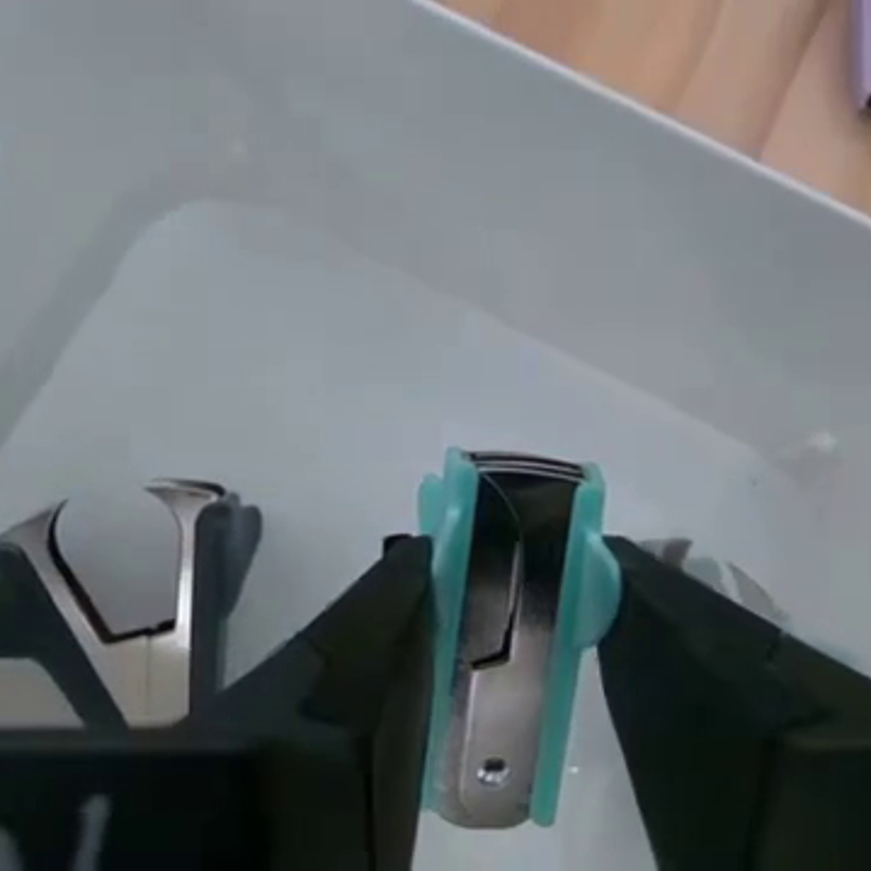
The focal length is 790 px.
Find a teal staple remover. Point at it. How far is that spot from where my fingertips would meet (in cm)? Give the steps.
Where the fingertips would meet: pixel (520, 579), depth ≈ 11.0 cm
Teal staple remover: pixel (525, 571), depth ≈ 10.5 cm
Ahead = object depth - fingertip depth = 10.5 - 11.0 = -0.5 cm
Right of the fingertips ≈ 0.0 cm
Down from the fingertips ≈ -0.2 cm
Straight-line distance = sqrt(ahead^2 + right^2 + down^2) = sqrt((-0.5)^2 + 0.0^2 + (-0.2)^2) = 0.5 cm
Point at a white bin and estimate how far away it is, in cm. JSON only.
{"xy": [326, 251], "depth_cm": 18.2}
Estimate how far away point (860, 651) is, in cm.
15.4
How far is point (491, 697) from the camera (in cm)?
10.6
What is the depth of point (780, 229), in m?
0.122
